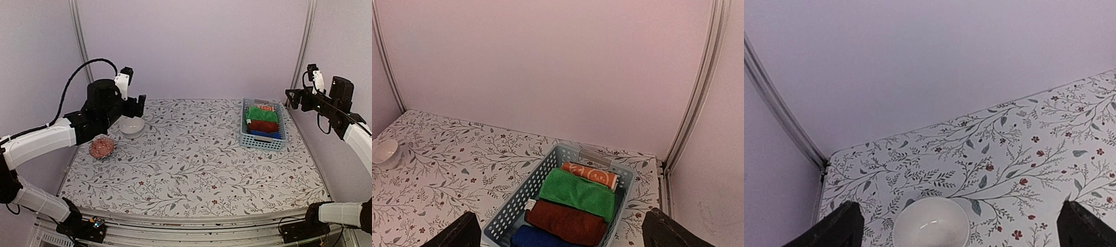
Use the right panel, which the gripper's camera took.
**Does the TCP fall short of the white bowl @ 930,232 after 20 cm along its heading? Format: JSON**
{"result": false}

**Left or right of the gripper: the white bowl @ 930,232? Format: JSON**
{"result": "left"}

